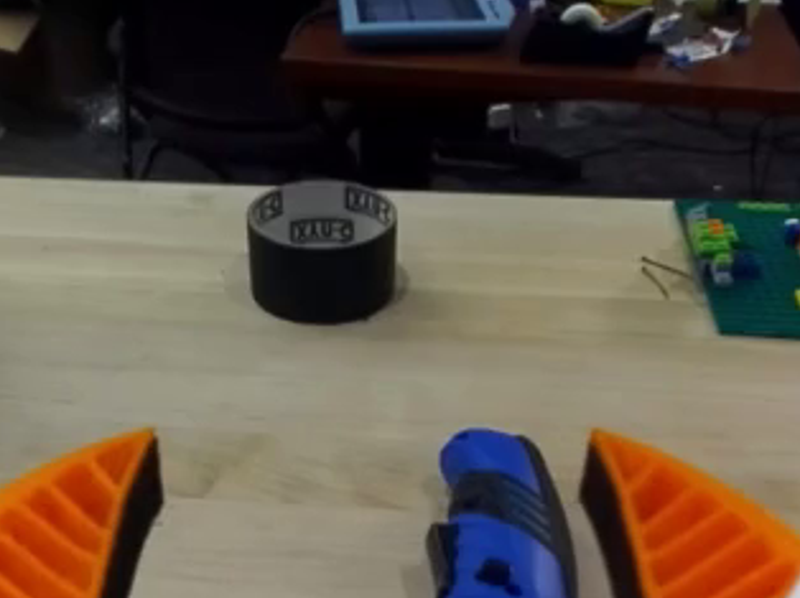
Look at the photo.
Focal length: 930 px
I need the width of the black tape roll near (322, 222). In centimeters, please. 7.8
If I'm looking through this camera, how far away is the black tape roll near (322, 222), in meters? 0.537
